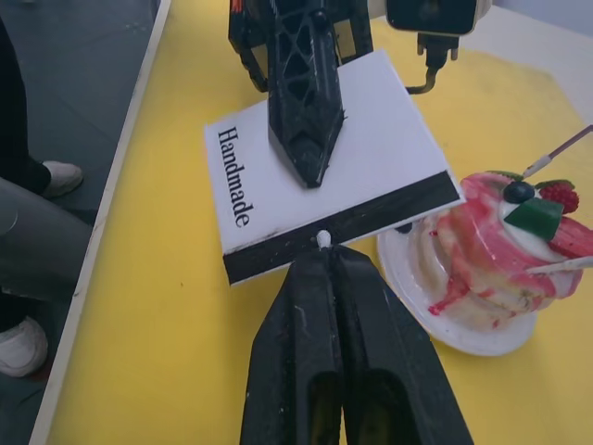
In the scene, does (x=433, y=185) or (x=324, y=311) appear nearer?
(x=324, y=311)

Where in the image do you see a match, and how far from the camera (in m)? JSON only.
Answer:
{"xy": [321, 239], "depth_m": 0.107}

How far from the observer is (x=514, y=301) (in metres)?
0.193

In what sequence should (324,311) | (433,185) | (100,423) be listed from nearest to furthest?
1. (324,311)
2. (433,185)
3. (100,423)

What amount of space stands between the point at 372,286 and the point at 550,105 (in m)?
0.525

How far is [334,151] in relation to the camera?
0.448ft

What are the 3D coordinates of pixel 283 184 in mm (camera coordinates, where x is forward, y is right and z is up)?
(139, -5, 14)

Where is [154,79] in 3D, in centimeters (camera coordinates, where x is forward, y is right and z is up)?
(28.1, -11.2, 11.0)

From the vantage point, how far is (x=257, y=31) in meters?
0.162

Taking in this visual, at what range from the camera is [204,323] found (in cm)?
19.1

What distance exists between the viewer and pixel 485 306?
204 mm

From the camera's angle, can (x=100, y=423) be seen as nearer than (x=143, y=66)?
Yes

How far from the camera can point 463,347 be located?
0.216 m

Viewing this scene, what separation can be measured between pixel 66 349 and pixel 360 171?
6.24 inches

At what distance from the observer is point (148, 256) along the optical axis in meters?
0.202

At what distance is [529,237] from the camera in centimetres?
18.6

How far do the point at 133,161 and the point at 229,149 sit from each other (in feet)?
0.362

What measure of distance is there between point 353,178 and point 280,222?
0.031 metres
